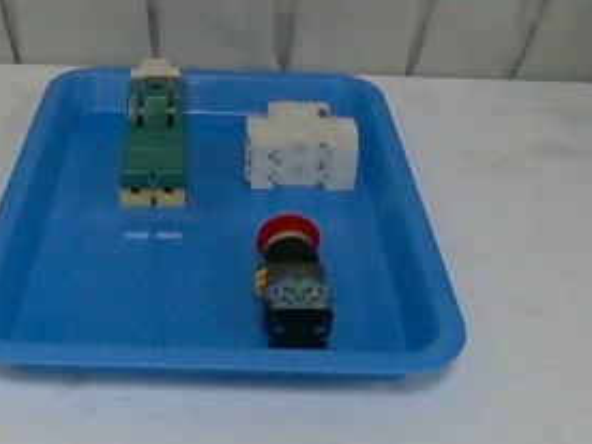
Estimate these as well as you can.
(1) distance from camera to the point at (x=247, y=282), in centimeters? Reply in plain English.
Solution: The point at (x=247, y=282) appears at a camera distance of 52.0 cm.
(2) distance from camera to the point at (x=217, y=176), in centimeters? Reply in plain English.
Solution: The point at (x=217, y=176) appears at a camera distance of 60.7 cm.
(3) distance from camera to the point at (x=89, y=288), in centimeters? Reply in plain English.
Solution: The point at (x=89, y=288) appears at a camera distance of 50.4 cm.
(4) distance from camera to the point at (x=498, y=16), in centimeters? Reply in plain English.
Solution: The point at (x=498, y=16) appears at a camera distance of 73.2 cm.
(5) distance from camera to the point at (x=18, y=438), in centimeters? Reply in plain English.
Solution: The point at (x=18, y=438) appears at a camera distance of 41.8 cm.
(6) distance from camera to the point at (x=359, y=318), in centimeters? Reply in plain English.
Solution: The point at (x=359, y=318) appears at a camera distance of 50.1 cm.
